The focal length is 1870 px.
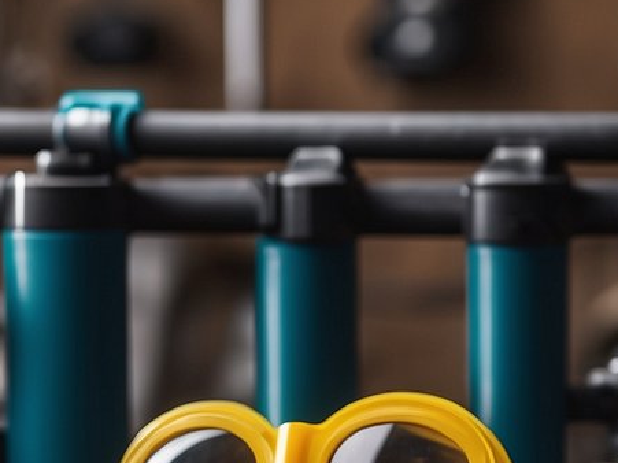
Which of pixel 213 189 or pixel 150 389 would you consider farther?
pixel 150 389

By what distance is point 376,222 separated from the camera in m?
1.14

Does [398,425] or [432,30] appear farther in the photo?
[432,30]

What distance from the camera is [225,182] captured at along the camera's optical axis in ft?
3.71

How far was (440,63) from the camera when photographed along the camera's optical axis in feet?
10.2

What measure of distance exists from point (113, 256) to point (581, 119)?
29 centimetres

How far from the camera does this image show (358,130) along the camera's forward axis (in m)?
1.14

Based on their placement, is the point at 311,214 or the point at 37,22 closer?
the point at 311,214

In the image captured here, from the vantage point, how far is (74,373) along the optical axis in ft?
3.42

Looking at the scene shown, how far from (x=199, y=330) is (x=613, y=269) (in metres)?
0.69

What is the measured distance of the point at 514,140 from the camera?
112cm

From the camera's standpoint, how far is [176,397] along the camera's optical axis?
3026mm

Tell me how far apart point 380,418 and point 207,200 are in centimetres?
24

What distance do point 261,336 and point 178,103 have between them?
2.14 meters

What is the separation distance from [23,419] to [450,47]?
2148 millimetres

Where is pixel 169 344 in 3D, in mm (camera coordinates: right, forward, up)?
(-224, 3005, -181)

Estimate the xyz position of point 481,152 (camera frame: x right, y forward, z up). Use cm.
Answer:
(10, 113, 5)

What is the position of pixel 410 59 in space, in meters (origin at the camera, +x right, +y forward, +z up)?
(0.16, 3.13, 0.28)

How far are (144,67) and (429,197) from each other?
2.16m

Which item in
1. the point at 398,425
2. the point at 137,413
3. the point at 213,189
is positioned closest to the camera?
the point at 398,425

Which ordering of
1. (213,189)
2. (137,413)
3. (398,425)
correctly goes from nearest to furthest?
1. (398,425)
2. (213,189)
3. (137,413)

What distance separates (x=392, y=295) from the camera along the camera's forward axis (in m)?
3.13

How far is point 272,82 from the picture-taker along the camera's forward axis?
3.25m
